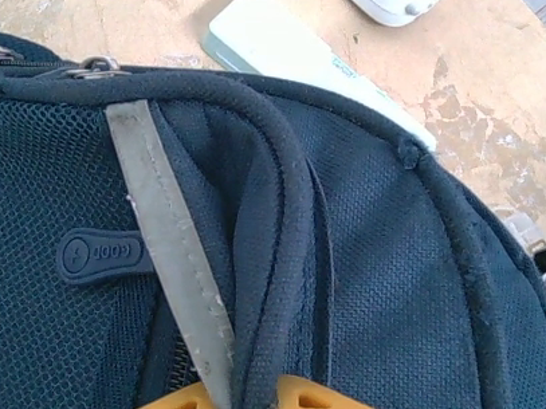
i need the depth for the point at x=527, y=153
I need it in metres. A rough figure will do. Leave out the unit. 0.50
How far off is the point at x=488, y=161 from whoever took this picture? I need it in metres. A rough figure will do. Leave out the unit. 0.48
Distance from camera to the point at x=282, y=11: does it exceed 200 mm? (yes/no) yes
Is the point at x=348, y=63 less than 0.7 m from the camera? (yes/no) yes
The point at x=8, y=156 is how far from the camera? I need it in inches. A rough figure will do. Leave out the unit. 4
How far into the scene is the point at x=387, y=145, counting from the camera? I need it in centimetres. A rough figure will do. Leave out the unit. 12
